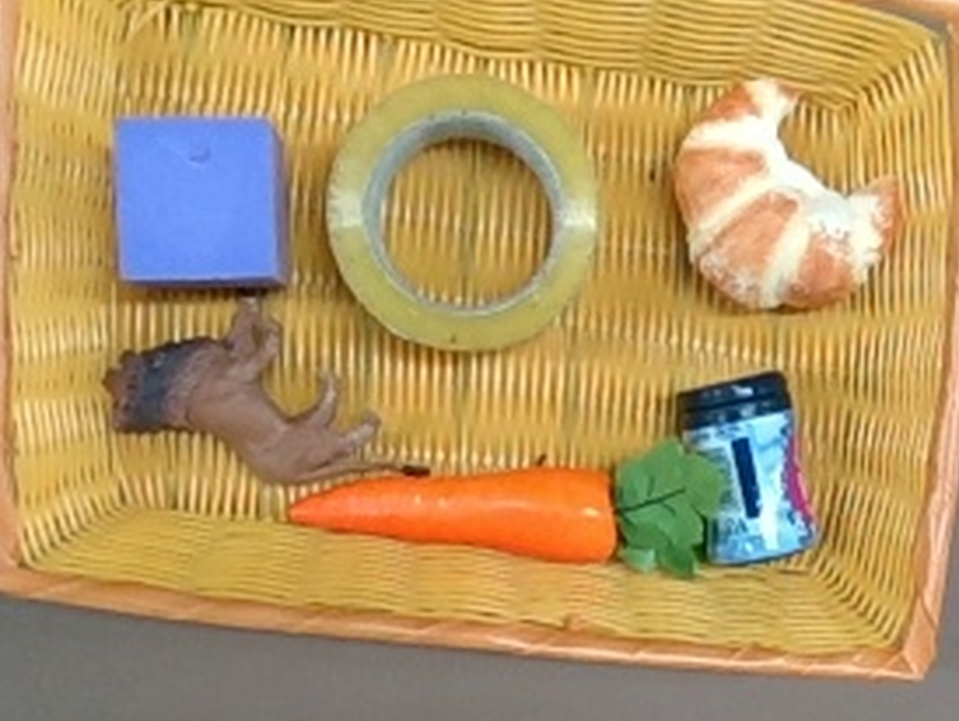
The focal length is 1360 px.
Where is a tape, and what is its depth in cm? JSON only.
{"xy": [460, 106], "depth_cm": 54.9}
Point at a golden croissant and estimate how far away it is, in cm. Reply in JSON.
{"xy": [778, 239], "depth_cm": 56.5}
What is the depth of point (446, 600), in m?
0.569
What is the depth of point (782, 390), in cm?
58.4
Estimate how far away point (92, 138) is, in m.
0.562
